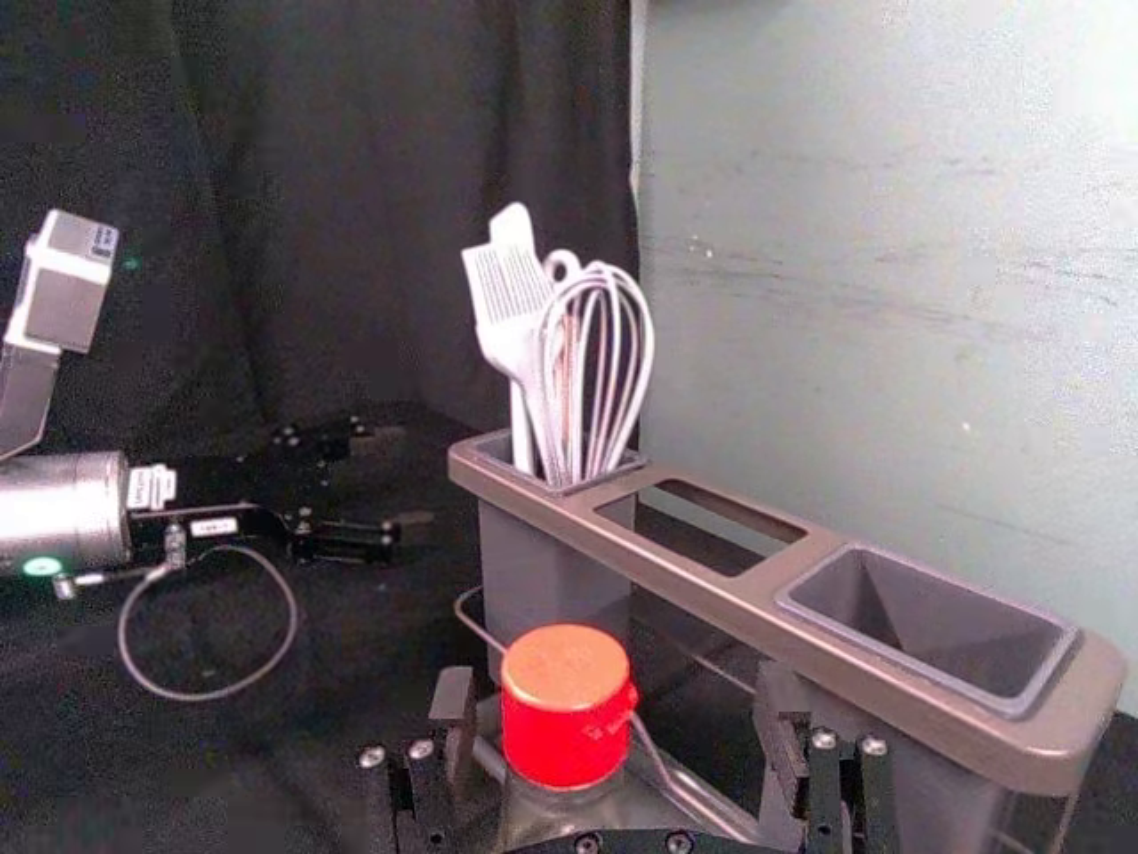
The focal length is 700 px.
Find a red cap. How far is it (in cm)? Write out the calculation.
Position in the image: (566, 675)
Edges: (569, 625), (569, 787)
Apparent size = 787 - 625 = 162 px
Actual size ≈ 3.4 cm
Distance = focal length × actual size / apparent size = 700 × 3.4 / 162 = 14.7 cm
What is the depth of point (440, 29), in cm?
77.1
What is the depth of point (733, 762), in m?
0.348
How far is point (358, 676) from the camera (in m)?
0.406
